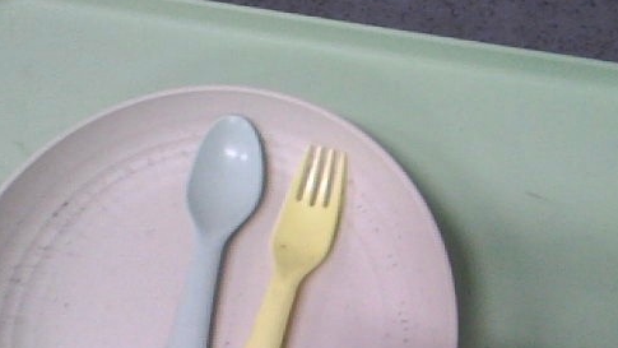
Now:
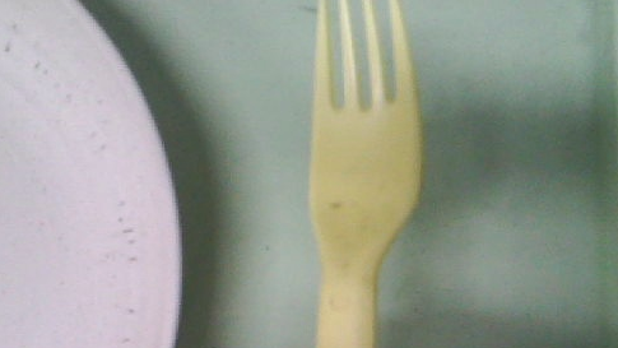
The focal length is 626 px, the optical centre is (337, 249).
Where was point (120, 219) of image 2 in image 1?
[395, 311]
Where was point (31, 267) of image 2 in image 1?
[330, 333]
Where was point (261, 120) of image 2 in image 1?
[491, 257]
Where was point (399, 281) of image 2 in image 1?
out of view
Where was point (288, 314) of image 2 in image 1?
out of view
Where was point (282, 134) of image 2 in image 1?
[504, 268]
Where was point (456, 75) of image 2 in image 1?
out of view
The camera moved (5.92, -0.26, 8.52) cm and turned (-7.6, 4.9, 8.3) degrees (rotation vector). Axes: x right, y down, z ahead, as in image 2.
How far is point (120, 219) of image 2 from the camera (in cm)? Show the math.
In image 1: (395, 311)
Lens distortion: small
Without the rotation = (395, 311) rotated by (7.6, -4.9, -8.3) degrees = (344, 223)
Shift in x = 344 − 120 = 224 px
Pixels from centre = 344 − 337 = 7 px
Depth = (focal length × move right − pixels from centre × move ahead) / shift = (626 × 5.92 − 7 × 8.52) / 224 = (3705.92 − 59.64) / 224 = 3646.28 / 224 = 16.3 cm
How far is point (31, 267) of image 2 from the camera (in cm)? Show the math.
In image 1: (330, 333)
Lens distortion: small
Without the rotation = (330, 333) rotated by (7.6, -4.9, -8.3) degrees = (283, 254)
Shift in x = 283 − 31 = 252 px
Pixels from centre = 283 − 337 = -54 px
Depth = (focal length × move right − pixels from centre × move ahead) / shift = (626 × 5.92 − (-54) × 8.52) / 252 = (3705.92 − (-460.08)) / 252 = 4166 / 252 = 16.5 cm
